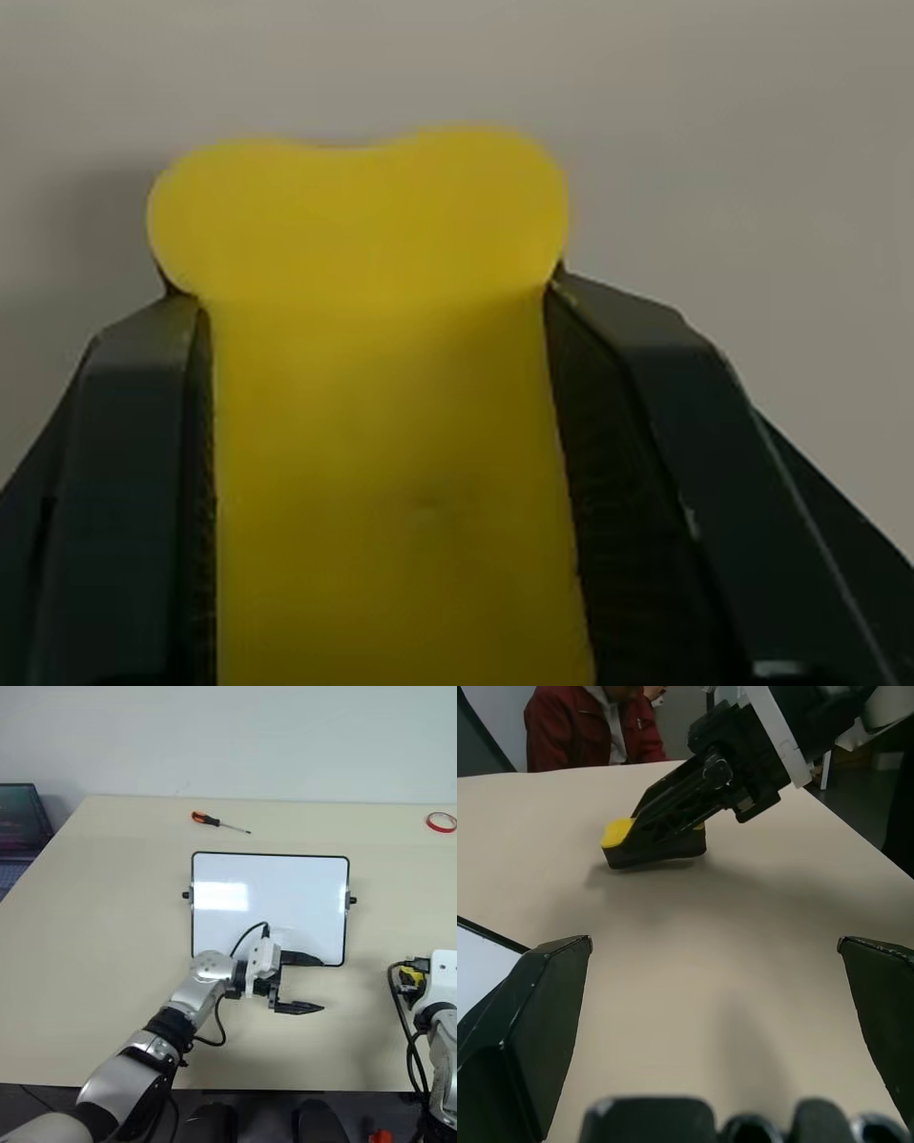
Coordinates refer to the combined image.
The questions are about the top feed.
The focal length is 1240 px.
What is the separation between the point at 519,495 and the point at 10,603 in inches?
1.54

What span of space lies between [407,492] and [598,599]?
1.5 cm

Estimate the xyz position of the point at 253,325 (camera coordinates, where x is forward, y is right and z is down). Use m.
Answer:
(0.092, -0.015, -0.001)

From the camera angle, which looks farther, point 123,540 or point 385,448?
point 385,448

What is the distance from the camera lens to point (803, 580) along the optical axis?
0.069 m

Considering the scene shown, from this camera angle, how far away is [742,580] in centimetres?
6.8

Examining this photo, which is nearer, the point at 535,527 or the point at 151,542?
the point at 151,542

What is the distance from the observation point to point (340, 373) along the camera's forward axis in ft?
0.304

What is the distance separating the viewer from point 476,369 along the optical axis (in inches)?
3.71

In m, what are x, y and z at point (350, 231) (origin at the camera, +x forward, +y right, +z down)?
(0.097, -0.008, -0.009)

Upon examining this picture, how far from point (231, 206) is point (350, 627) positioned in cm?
3.3

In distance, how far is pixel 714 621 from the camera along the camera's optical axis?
6.7cm

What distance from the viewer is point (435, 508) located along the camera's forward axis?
0.297 feet

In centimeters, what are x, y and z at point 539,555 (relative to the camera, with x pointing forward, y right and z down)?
(9.0, 0.5, 1.5)

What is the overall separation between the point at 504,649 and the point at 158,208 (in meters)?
0.042

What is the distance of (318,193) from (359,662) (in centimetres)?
3.6

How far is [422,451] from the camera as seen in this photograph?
92 millimetres

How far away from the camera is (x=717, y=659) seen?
0.219 ft

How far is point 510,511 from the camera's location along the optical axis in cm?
9.1
